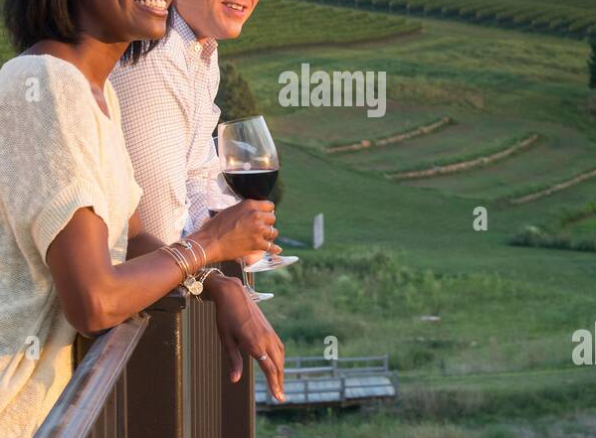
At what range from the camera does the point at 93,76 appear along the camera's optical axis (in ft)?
5.99

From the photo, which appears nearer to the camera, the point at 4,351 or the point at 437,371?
the point at 4,351

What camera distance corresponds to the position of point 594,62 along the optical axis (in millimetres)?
56490

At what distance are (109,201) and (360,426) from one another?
21983 millimetres

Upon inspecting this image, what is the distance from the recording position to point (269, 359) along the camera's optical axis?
2167 millimetres

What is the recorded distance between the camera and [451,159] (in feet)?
162

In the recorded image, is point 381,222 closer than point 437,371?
No

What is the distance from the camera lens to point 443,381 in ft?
86.2

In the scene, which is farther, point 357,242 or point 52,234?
point 357,242

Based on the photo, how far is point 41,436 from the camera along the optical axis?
4.48 feet

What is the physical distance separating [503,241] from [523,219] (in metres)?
2.69

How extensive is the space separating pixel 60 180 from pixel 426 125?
169 feet

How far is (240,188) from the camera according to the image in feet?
7.80

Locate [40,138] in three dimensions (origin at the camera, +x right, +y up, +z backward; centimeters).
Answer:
(-33, 10, -161)

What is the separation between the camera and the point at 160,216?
213cm

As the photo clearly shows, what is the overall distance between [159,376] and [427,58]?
58.1m

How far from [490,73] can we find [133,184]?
57.1 m

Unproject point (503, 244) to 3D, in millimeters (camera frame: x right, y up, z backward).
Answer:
(6917, -868, -42068)

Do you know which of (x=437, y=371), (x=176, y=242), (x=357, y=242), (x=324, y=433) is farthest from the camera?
(x=357, y=242)

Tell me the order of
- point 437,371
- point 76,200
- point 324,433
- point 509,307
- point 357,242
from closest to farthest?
point 76,200 < point 324,433 < point 437,371 < point 509,307 < point 357,242

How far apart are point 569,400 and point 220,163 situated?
2375 cm

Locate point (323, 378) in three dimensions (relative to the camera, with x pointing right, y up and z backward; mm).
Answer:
(522, -3195, -25339)

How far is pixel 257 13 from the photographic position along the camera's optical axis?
189 ft
